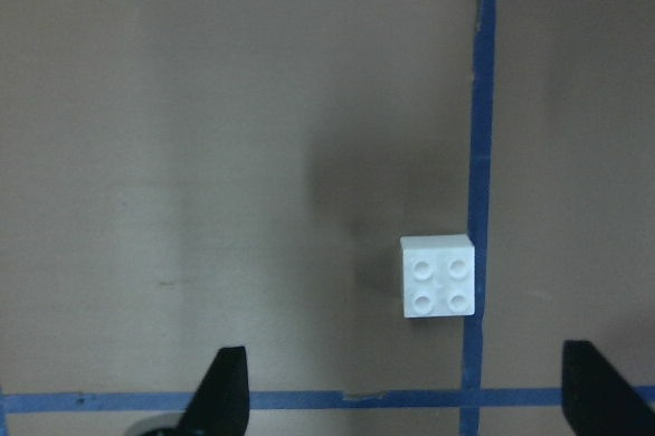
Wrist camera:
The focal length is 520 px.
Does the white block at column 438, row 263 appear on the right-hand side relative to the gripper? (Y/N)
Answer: Y
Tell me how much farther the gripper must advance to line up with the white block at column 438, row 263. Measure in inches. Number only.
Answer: 2.8
